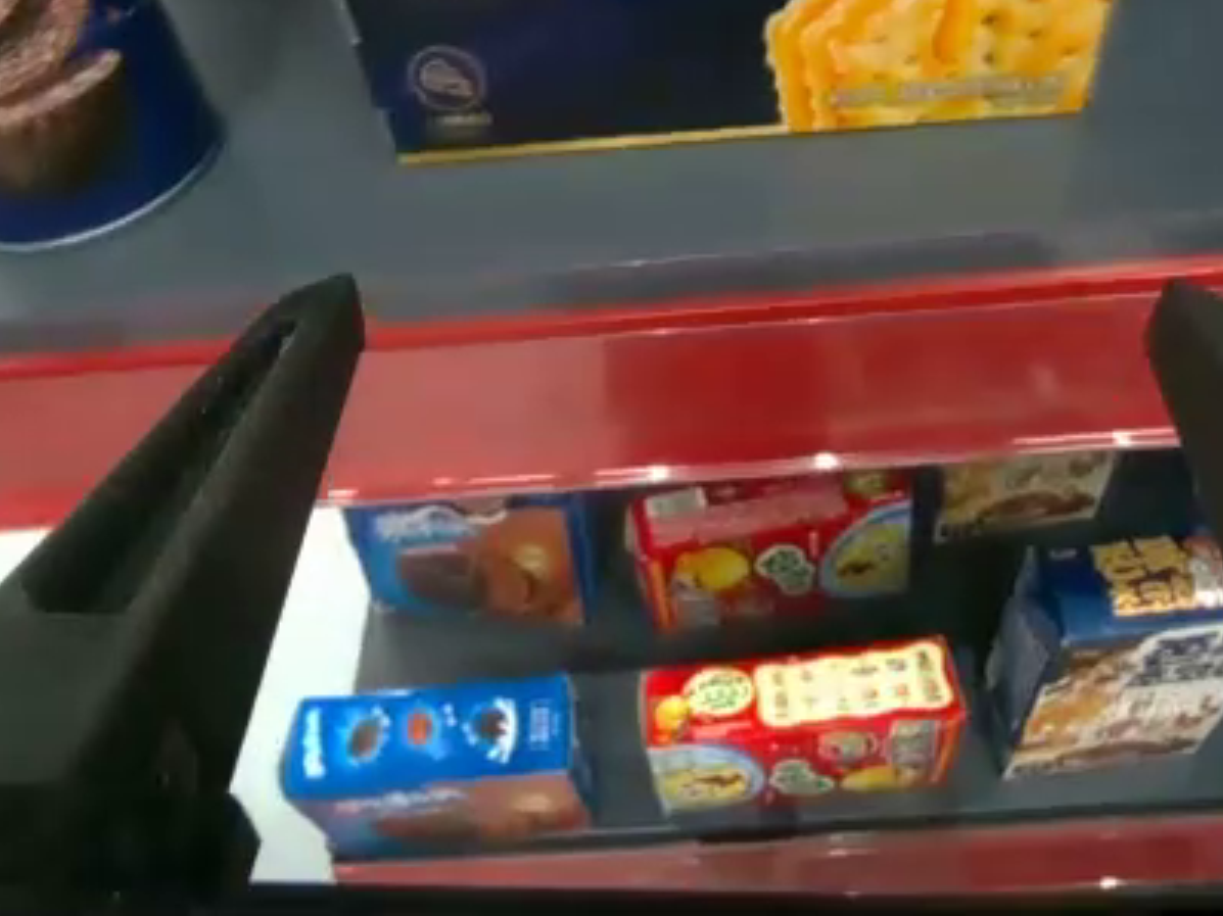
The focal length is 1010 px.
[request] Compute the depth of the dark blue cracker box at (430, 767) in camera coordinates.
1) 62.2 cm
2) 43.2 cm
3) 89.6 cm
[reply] 2
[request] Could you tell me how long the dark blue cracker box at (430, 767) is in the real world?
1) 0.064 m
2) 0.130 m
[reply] 2
